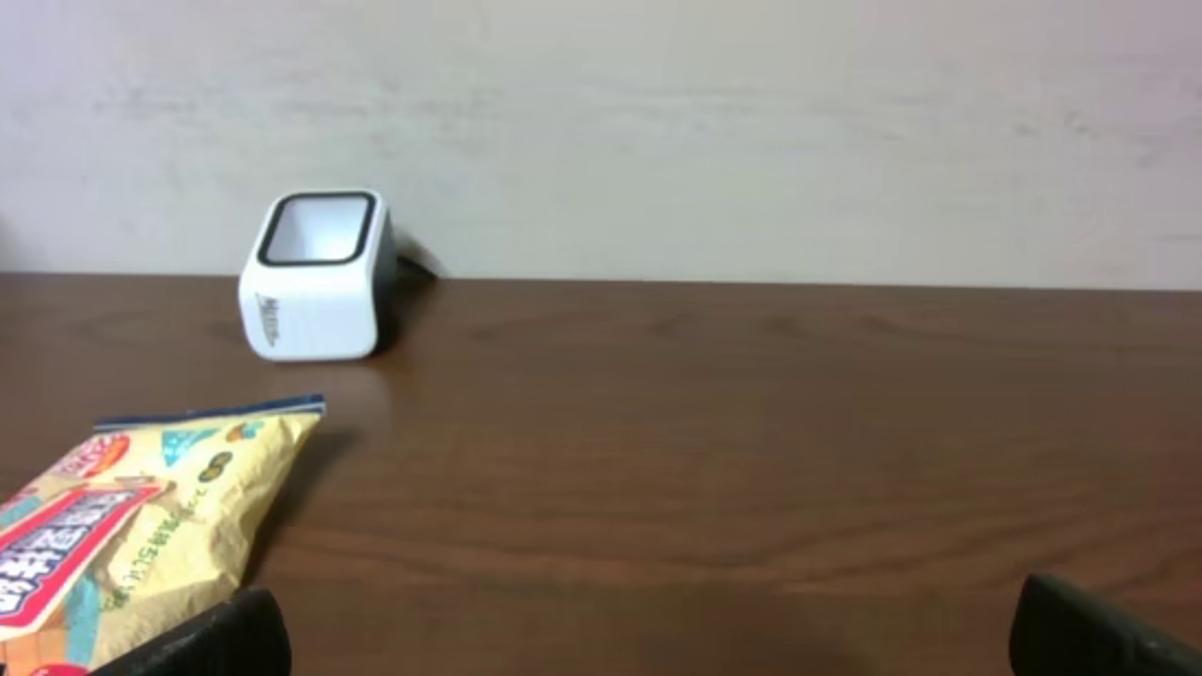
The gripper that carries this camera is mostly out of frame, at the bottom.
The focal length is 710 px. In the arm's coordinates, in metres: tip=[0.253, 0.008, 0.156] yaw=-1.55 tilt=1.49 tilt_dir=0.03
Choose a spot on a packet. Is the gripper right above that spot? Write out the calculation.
Packet: at (108, 551)
Spot straight below the gripper: below the image
Gap right in the image ≈ -0.225 m
Gap up in the image ≈ 0.157 m
Image right, in the arm's axes = (cos(yaw), sin(yaw)) = (cos(-1.55), sin(-1.55)) = (0.021, -1.000)
Image up, in the arm's axes = (-sin(yaw), cos(yaw)) = (1.000, 0.021)
Move = gap right · image right + gap up · image up = -0.225 · (0.021, -1.000) + 0.157 · (1.000, 0.021) = (0.152, 0.228) m
Target = tip + move = (0.253, 0.008) + (0.152, 0.228) = (0.405, 0.236) m
Distance to move = √(0.152² + 0.228²) = 0.274 m
Lined up (within 0.02 m)? 0.274 ≥ 0.02, so no
